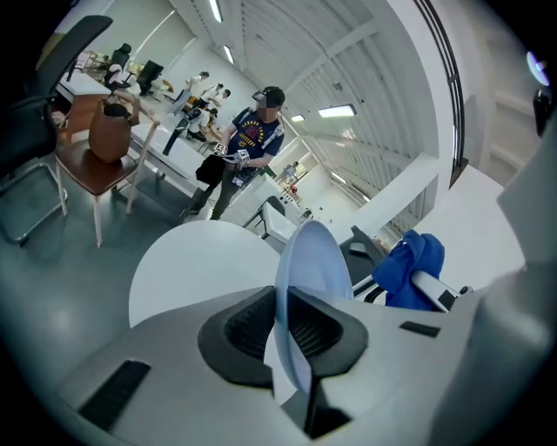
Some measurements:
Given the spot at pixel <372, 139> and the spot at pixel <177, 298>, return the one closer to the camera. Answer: It looks like the spot at pixel <177, 298> is nearer.
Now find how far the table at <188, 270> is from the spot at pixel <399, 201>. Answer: They're about 1692 millimeters apart.
